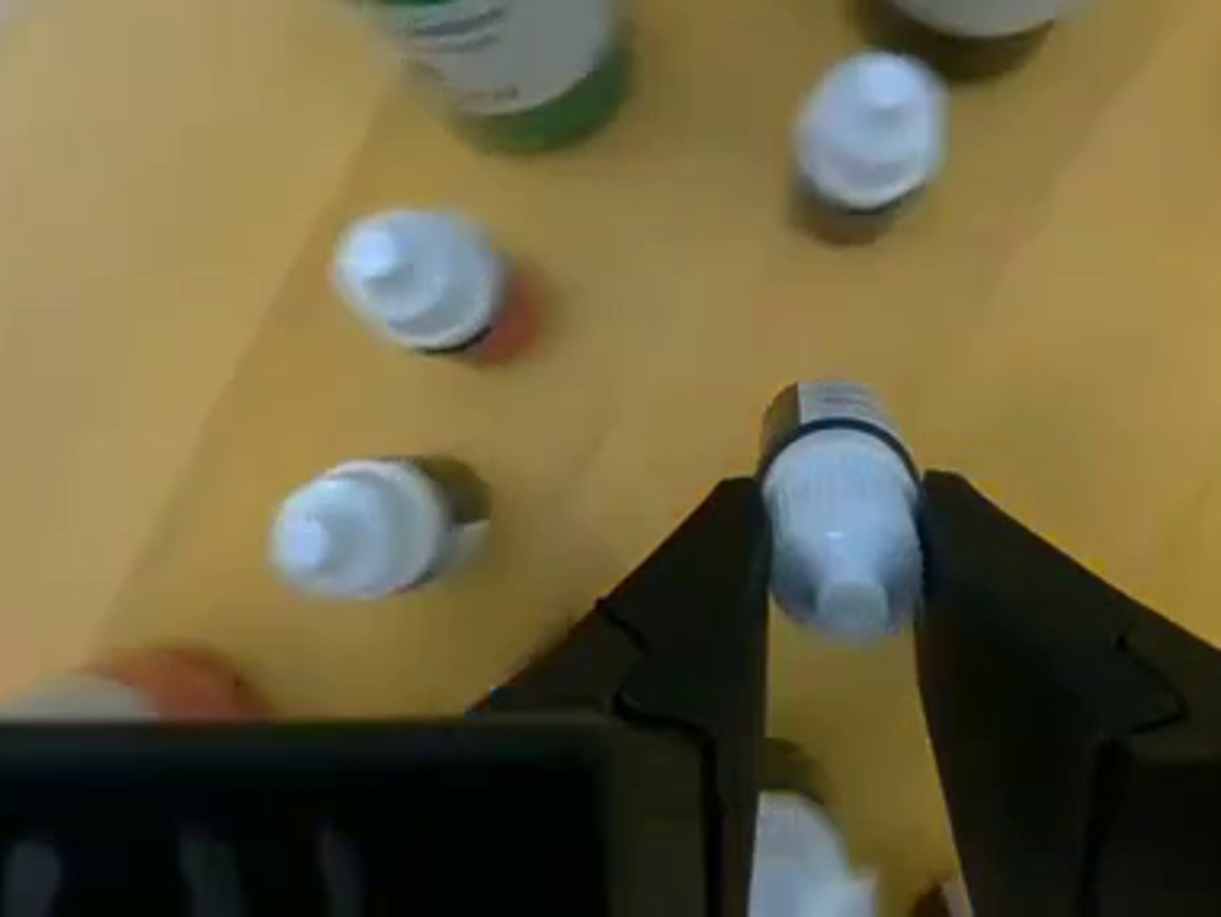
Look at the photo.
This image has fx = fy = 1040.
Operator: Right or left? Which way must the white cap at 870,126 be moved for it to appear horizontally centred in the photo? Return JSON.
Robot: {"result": "left"}
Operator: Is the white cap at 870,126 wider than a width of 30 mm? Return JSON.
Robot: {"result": false}
